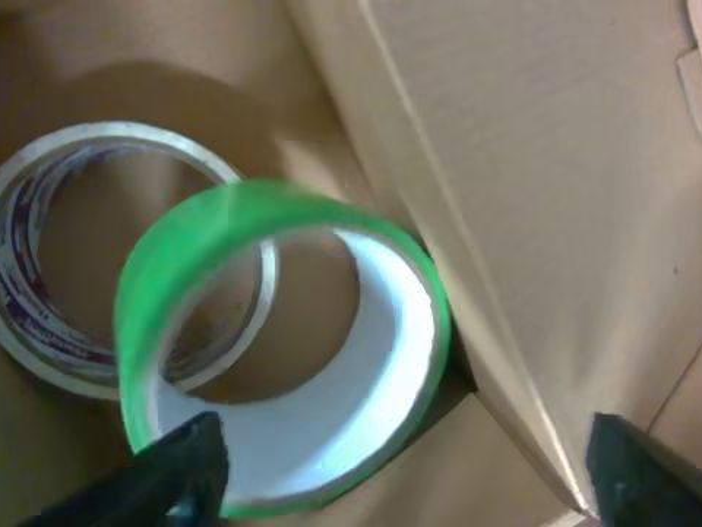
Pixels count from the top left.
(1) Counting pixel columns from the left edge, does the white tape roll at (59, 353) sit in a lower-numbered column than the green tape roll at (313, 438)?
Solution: yes
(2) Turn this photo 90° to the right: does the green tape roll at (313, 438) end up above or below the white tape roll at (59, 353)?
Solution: below
